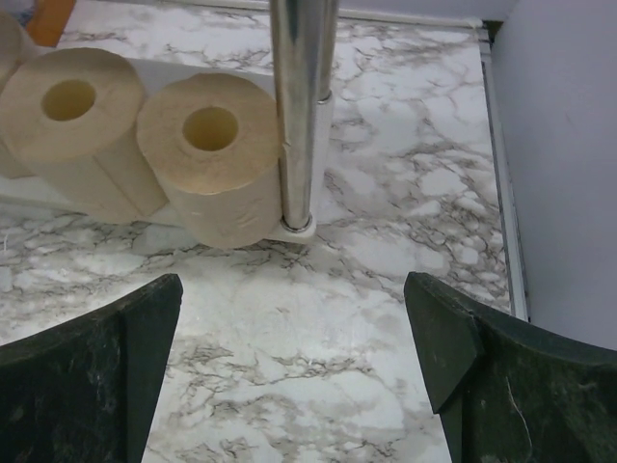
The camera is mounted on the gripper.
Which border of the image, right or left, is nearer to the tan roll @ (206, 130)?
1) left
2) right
1)
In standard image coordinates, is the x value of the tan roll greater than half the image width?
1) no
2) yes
1)
